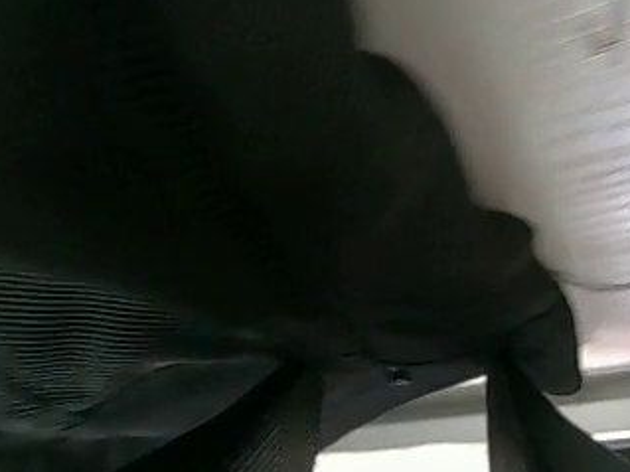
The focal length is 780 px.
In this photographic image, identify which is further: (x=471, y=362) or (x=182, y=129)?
(x=471, y=362)

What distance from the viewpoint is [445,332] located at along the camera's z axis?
138 millimetres

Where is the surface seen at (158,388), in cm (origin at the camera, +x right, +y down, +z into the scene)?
(-3.1, 3.1, 16.0)

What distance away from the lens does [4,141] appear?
10.4 cm

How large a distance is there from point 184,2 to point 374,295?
0.058m

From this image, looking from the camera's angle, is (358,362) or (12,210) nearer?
(12,210)

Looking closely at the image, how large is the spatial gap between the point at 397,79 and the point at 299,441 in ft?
0.197

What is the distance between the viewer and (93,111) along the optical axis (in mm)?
100

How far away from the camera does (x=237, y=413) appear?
112 mm

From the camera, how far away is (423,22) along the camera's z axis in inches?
3.51

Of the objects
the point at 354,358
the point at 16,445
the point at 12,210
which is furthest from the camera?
the point at 16,445

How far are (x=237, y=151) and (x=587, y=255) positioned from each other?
0.060 metres

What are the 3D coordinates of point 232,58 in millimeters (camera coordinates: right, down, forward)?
(-9, -20, 92)

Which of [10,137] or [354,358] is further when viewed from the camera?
[354,358]

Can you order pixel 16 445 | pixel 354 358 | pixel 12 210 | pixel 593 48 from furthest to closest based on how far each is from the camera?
pixel 16 445
pixel 354 358
pixel 12 210
pixel 593 48

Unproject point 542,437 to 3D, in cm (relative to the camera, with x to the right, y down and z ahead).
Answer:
(3.0, 2.6, 9.7)

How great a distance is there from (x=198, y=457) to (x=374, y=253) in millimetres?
40

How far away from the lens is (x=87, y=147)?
4.12 inches

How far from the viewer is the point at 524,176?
109 millimetres

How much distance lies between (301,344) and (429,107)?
0.057 m

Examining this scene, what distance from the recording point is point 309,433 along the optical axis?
0.131 metres

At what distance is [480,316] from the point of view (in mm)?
133

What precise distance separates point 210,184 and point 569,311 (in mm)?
70
